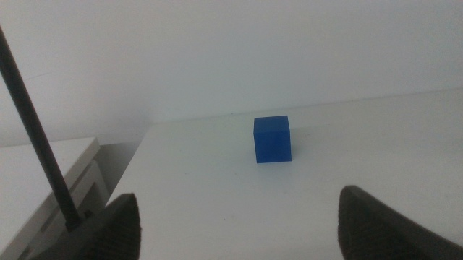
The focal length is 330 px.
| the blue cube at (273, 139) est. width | 0.049 m |
